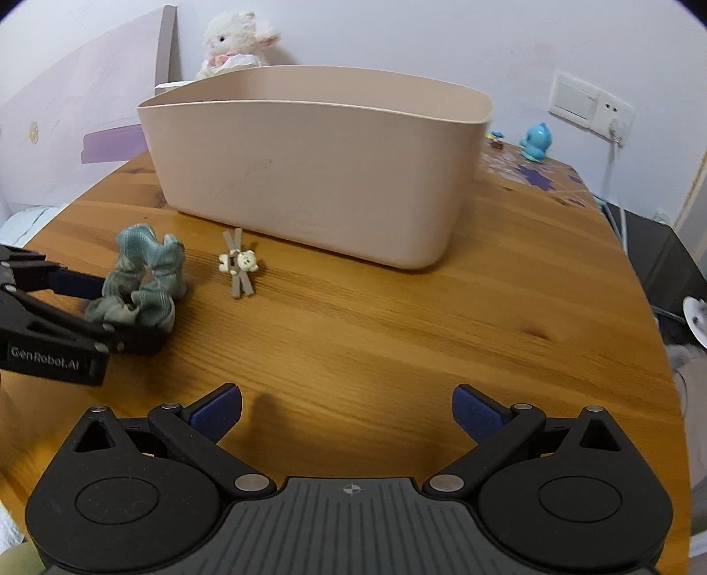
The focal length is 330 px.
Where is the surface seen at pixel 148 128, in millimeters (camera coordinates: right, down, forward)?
(-170, -151, 204)

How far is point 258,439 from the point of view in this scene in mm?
154

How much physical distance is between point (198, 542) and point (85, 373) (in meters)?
0.15

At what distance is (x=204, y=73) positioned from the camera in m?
0.44

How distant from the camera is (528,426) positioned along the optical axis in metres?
0.08

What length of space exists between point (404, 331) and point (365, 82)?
282 millimetres

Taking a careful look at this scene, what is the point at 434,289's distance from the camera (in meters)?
0.23

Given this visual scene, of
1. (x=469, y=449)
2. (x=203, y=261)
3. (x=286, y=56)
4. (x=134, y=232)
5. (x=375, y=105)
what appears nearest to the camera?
(x=469, y=449)

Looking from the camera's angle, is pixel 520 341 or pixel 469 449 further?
pixel 520 341

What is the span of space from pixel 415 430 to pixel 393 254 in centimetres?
11.7

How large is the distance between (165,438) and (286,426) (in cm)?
9.5

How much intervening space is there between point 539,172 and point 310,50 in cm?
46.6

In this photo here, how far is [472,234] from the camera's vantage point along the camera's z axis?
28.5 centimetres

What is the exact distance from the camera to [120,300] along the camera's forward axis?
17.6cm

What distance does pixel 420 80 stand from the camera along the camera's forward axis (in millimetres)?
282

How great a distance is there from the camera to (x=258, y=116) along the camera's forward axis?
166 millimetres

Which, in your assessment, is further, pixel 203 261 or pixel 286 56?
pixel 286 56

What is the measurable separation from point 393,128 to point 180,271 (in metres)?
0.16

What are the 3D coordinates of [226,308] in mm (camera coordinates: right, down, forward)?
(-85, -1, 211)

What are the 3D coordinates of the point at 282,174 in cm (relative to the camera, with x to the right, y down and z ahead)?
(-4.6, -8.8, 19.8)

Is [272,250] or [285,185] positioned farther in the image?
[272,250]

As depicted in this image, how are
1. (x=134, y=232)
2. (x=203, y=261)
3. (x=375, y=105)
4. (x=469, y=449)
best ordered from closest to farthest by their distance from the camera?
(x=469, y=449) < (x=134, y=232) < (x=203, y=261) < (x=375, y=105)

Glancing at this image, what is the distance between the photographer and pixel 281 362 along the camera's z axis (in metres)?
0.19
